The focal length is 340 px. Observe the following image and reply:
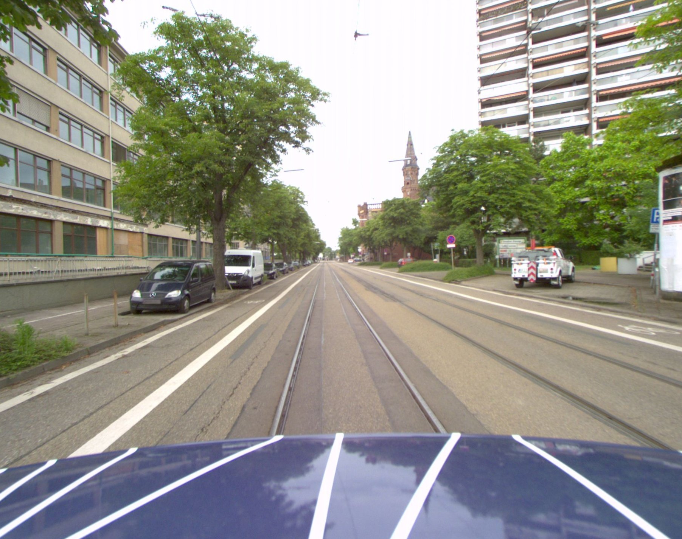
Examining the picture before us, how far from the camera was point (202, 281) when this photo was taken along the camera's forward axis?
512 inches

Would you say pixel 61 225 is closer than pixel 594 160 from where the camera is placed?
Yes

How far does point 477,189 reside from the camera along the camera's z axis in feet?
70.5

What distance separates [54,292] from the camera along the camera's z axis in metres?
11.9

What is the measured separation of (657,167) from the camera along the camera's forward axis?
11.7 meters

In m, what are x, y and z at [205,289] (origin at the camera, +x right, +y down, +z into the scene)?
(-5.21, 0.75, 13.30)

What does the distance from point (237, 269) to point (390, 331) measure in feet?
47.4

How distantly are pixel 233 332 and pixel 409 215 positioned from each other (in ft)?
144

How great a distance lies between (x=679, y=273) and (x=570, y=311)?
2902 mm

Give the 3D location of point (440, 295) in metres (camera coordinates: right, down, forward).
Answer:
(4.42, 1.15, 15.26)

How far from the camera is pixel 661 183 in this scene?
10.2m

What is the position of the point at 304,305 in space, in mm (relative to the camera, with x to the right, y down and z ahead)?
(-1336, 1322, 12691)

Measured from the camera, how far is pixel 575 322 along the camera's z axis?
856 centimetres

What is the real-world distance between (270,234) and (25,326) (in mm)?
25151

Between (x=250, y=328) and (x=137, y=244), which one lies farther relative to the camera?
(x=137, y=244)

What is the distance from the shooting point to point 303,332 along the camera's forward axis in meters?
7.99

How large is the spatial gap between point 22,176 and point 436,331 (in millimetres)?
29805

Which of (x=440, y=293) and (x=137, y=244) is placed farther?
(x=137, y=244)

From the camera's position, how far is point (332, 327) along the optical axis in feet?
28.1

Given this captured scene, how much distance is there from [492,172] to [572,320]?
14.3 m

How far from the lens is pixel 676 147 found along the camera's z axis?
10.4 m

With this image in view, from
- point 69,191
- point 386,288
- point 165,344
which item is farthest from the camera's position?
point 69,191

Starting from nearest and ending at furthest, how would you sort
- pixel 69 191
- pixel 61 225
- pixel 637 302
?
1. pixel 637 302
2. pixel 61 225
3. pixel 69 191
